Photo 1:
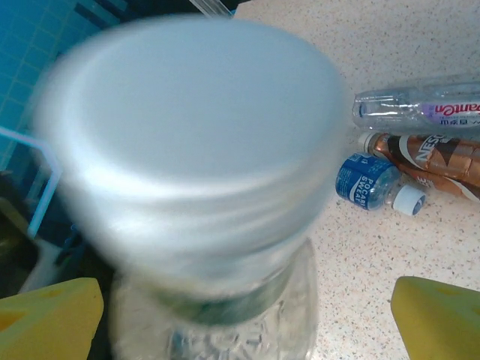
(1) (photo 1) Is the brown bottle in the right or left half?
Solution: Right
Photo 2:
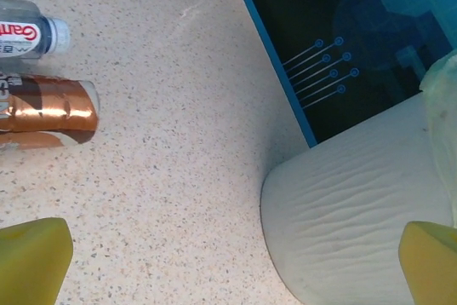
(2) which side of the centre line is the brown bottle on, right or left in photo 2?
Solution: Left
